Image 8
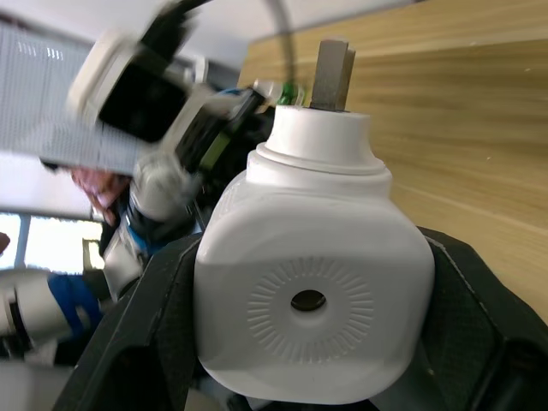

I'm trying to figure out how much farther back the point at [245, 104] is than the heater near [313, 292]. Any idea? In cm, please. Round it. 10 cm farther.
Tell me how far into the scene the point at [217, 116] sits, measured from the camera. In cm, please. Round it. 18 cm or so.
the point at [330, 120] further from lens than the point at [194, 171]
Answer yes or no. no
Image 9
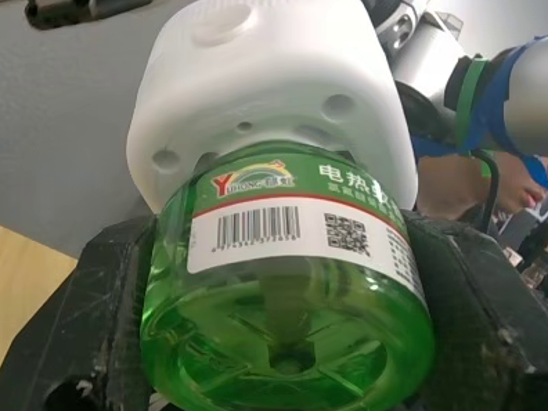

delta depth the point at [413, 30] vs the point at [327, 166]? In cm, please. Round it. 23 cm more distance.
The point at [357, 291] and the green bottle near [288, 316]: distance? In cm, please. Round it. They're about 1 cm apart.
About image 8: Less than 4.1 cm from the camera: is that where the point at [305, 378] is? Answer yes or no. no
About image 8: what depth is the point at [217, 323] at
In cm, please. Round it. Looks like 8 cm.
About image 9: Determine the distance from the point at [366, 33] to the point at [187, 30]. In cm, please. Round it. 4 cm
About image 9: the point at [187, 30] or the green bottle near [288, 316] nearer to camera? The green bottle near [288, 316] is the nearer one.
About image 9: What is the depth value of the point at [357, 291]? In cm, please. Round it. The point at [357, 291] sits about 7 cm away.
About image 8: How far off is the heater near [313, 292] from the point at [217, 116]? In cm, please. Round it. I get 13 cm.
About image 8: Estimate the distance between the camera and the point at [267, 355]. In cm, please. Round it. It's about 8 cm away.
